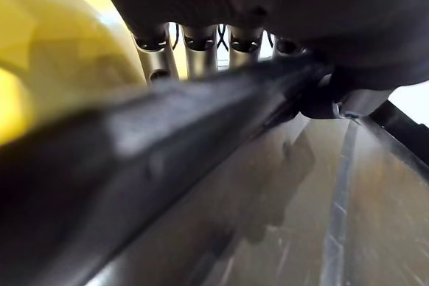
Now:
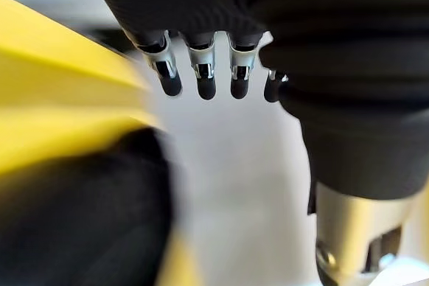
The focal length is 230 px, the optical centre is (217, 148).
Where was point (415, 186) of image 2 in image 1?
on the gripper
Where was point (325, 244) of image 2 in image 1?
on the gripper
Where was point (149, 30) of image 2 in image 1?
on the gripper
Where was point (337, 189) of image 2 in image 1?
on the gripper
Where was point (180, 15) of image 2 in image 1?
on the gripper
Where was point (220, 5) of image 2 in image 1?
on the gripper
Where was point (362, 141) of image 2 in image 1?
on the gripper
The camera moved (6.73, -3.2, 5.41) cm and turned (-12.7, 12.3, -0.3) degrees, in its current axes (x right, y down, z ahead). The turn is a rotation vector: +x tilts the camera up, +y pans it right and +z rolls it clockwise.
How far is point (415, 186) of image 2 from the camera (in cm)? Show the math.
Match in image 1: it moves with the camera, so can't triangulate
Estimated depth ≈ 6.0 cm
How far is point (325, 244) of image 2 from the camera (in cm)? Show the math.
Match in image 1: it moves with the camera, so can't triangulate
Estimated depth ≈ 7.8 cm
